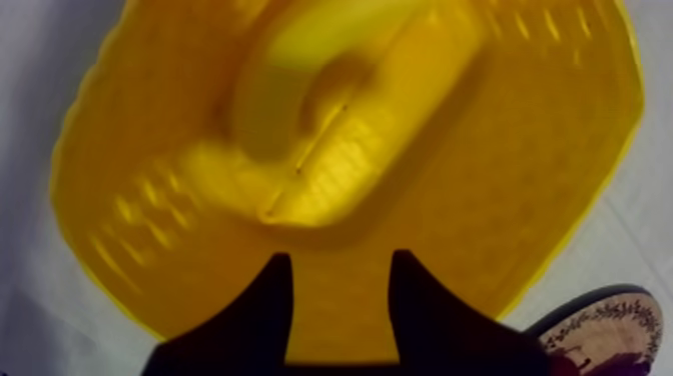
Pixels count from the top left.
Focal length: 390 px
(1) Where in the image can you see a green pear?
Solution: I don't see a green pear.
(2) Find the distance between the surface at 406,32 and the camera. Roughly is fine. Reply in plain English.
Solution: The photo places the surface at 406,32 at a depth of 213 mm.
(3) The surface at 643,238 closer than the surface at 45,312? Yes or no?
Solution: No
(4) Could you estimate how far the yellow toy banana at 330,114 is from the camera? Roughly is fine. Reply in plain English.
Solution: The distance between the camera and the yellow toy banana at 330,114 comes out to 221 mm.
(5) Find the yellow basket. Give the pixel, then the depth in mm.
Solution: 561,150, 155 mm
